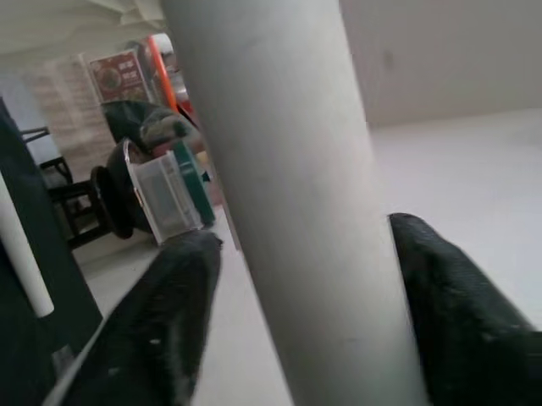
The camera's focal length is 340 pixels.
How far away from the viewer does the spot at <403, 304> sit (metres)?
0.070
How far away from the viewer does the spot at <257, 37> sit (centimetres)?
5.7
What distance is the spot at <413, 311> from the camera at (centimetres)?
6.9
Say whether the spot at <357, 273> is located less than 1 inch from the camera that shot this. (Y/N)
N.
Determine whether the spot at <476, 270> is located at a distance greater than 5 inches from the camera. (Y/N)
N.
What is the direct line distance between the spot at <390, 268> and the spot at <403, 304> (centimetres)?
0.9
